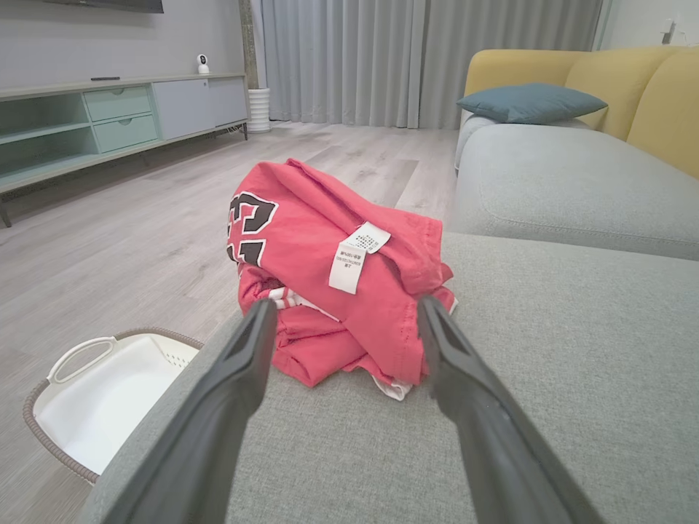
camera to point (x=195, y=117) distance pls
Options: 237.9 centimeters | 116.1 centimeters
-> 237.9 centimeters
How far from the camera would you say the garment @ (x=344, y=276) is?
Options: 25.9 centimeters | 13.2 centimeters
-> 25.9 centimeters
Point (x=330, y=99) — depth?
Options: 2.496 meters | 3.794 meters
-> 3.794 meters
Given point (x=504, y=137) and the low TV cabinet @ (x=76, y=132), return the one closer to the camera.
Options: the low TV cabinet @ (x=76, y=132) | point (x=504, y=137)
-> point (x=504, y=137)
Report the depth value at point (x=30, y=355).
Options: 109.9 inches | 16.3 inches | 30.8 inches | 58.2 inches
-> 30.8 inches
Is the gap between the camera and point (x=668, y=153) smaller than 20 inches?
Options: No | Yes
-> No
